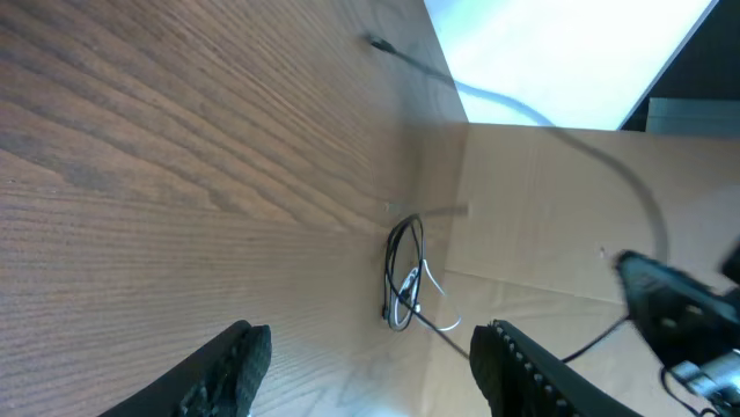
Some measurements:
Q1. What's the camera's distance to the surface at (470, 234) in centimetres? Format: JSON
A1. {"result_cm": 101.2}

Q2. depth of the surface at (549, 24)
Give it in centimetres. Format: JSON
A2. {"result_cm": 57.3}

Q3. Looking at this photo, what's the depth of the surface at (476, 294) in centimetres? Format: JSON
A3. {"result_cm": 98.0}

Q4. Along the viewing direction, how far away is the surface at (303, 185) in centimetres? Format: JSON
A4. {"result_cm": 33.3}

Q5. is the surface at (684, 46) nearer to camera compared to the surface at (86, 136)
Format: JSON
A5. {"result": false}

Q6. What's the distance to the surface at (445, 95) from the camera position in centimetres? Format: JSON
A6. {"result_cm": 76.4}

